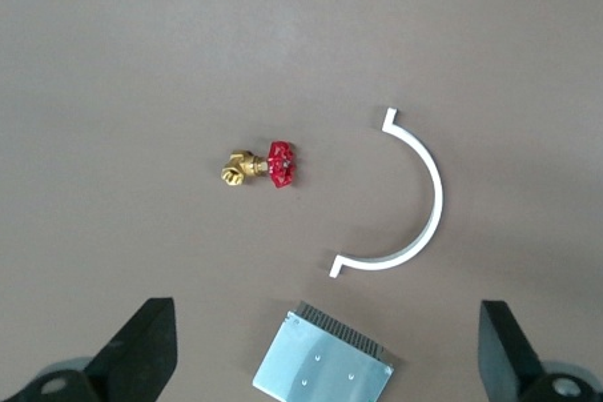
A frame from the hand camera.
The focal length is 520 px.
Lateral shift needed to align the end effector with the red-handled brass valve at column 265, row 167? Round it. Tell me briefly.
9cm left, roughly.
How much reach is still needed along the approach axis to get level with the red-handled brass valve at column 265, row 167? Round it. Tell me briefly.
It's 41cm.
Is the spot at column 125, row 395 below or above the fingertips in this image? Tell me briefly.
The spot at column 125, row 395 appears below the fingertips in the image.
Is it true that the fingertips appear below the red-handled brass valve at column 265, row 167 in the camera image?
Yes.
